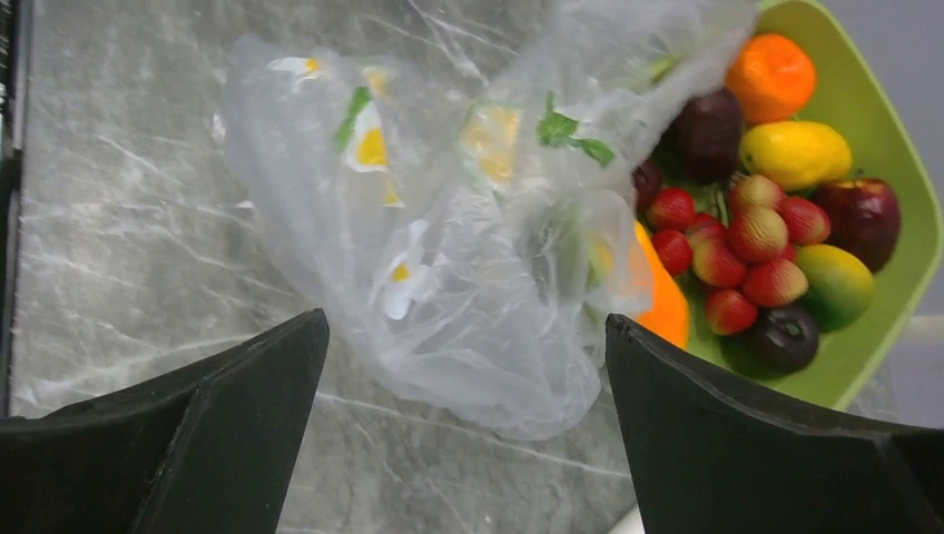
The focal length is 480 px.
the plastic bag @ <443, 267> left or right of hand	left
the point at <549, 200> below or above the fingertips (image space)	above
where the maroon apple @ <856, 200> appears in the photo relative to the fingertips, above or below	above
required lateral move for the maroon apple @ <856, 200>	right
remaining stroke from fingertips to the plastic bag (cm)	4.8
